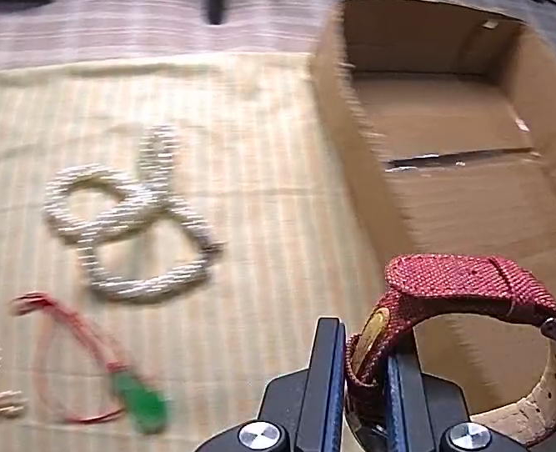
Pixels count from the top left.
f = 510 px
Who is nearer to the camera, pixel (533, 110) or pixel (32, 393)?
The nearer one is pixel (32, 393).
From where this photo was taken, how far away is pixel (283, 147)? Answer in inches.
Maybe 11.8 in.
Between pixel (380, 208) and pixel (451, 168), which is at greater depth?
Pixel (451, 168) is the more distant one.
